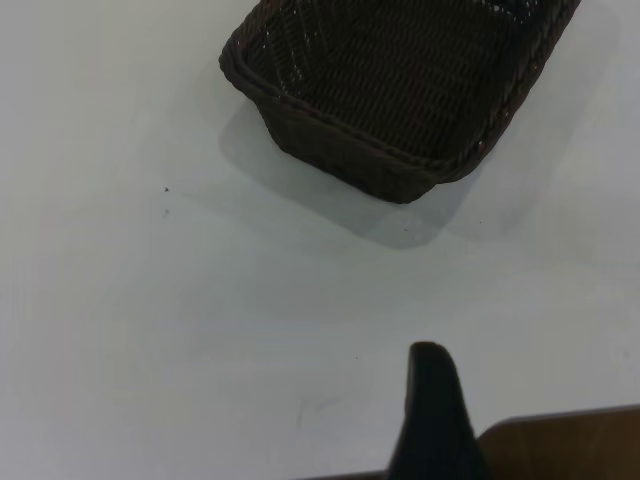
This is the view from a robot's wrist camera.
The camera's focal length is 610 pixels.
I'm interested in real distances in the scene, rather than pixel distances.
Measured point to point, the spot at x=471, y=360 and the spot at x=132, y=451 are 23.7 centimetres apart.
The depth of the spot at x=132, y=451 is 40.2 centimetres.
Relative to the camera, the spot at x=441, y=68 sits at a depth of 52.2 centimetres.
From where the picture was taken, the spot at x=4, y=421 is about 40.9 centimetres away.
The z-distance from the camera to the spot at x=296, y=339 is 43.7 centimetres.
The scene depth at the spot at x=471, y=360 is 43.4 centimetres.
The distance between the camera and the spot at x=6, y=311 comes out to 44.4 centimetres.
